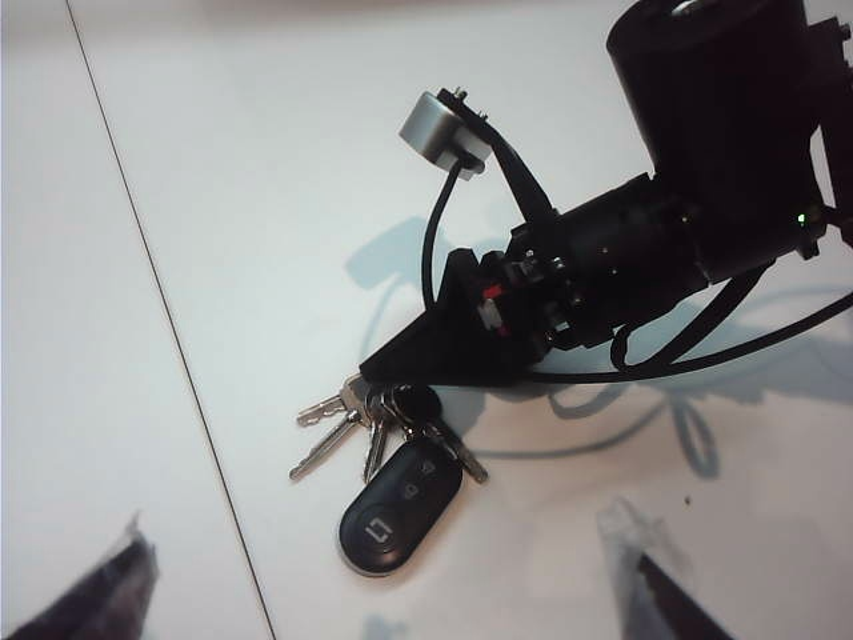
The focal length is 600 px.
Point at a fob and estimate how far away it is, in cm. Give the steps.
Location: (397, 507)
Edges: (352, 566), (443, 450)
Size in pixels = sqrt((443 - 352)^2 + (566 - 450)^2) = 147 px
Physical size: about 6.7 cm
Depth = focal length * physical size / size in pixels = 600 * 6.7 / 147 = 27.3 cm
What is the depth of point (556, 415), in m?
0.33
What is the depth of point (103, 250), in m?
0.34
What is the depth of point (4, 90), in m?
0.40
